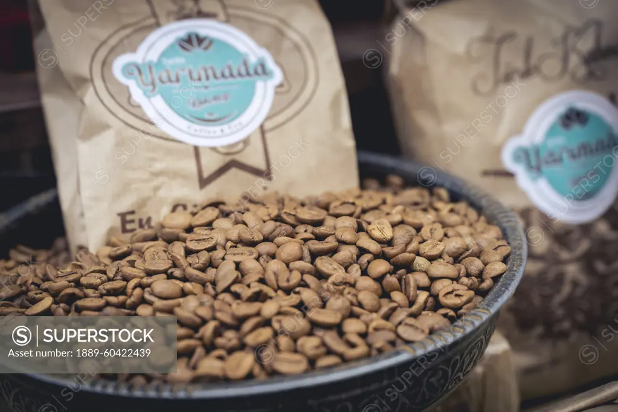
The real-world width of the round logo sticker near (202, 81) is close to 0.07 m.
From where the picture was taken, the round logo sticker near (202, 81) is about 0.31 m away.
